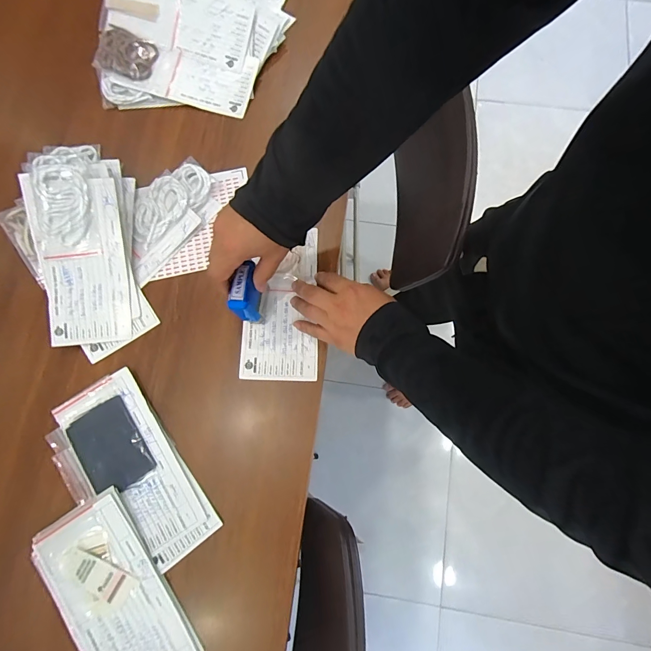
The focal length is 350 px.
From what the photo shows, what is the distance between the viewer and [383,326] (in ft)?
1.25

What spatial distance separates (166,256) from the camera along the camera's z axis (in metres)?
0.48

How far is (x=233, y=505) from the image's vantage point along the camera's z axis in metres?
0.41

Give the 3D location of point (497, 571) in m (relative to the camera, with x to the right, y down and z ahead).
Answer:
(0.512, 0.731, 1.039)

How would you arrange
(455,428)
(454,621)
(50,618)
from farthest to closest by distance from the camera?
(454,621) → (50,618) → (455,428)

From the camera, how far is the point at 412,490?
1114 mm

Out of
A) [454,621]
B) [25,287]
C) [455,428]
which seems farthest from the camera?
[454,621]

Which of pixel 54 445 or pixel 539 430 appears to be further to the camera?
pixel 54 445

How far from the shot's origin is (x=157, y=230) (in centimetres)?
47.8

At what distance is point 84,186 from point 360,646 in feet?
1.96

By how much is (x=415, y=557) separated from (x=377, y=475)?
25.0cm

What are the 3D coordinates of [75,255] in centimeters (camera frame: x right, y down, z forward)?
(-31.9, -8.9, 44.6)

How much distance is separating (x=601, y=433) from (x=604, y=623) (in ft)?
3.99

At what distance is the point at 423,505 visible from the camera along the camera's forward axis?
1105 mm

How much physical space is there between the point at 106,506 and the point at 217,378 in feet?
0.61

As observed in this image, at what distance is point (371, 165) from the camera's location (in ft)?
1.13

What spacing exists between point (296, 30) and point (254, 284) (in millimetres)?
467

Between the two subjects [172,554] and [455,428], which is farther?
[172,554]

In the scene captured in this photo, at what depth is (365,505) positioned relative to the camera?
3.572ft

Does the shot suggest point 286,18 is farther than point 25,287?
Yes

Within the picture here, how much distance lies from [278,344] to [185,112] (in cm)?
39.0

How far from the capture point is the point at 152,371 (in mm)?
443

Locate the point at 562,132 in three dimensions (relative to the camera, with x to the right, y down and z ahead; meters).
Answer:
(0.844, -0.688, 1.242)
